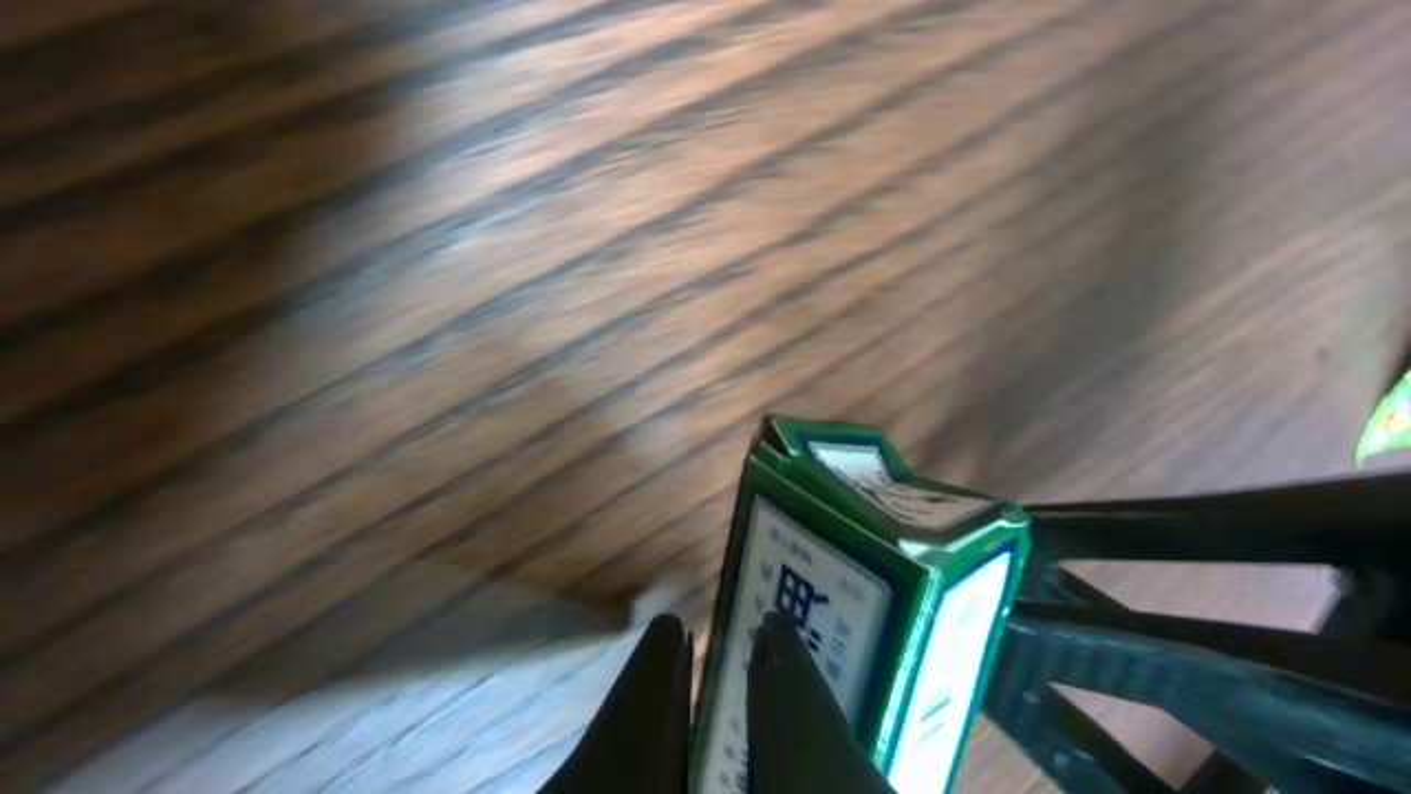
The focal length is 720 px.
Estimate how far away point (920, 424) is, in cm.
12.1
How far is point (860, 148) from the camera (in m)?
0.09
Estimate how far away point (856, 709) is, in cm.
8.7
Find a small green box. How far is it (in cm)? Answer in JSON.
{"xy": [878, 552], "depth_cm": 8.4}
